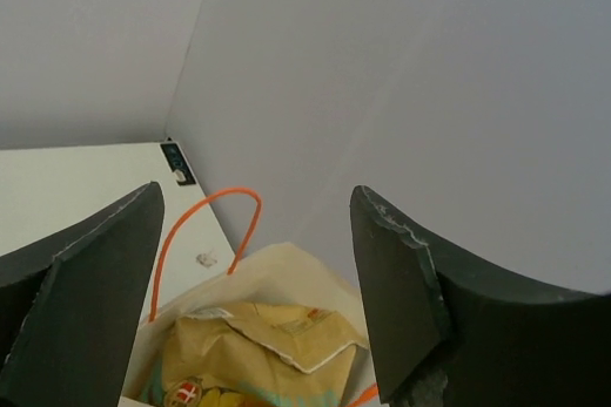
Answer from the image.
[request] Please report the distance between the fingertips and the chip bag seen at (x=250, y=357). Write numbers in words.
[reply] twenty-three centimetres
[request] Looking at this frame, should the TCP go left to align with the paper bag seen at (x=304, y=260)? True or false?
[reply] false
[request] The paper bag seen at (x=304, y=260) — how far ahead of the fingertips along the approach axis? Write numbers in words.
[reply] ten centimetres
